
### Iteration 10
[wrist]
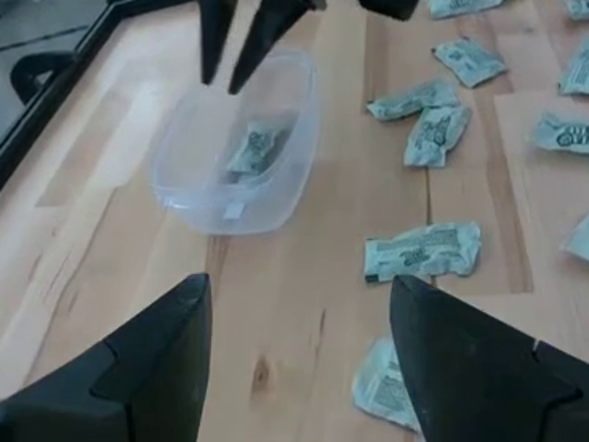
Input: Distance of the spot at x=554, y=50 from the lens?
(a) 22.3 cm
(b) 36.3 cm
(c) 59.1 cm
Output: b
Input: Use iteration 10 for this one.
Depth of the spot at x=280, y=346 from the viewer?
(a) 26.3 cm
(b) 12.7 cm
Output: a

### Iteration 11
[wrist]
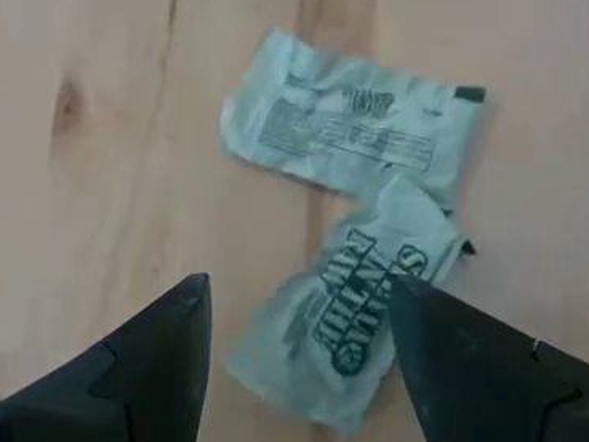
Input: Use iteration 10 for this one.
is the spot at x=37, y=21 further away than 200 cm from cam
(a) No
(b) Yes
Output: b
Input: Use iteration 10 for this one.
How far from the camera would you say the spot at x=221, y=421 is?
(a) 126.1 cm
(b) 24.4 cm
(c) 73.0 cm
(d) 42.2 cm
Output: b
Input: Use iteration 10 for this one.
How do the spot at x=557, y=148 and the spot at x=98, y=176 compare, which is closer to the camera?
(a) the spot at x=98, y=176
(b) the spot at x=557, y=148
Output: b
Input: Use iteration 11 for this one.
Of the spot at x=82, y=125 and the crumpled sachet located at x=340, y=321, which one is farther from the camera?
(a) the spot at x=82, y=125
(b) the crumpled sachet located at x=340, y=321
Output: a
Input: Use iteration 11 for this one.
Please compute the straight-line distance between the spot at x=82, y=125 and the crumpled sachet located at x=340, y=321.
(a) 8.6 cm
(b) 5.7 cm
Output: a
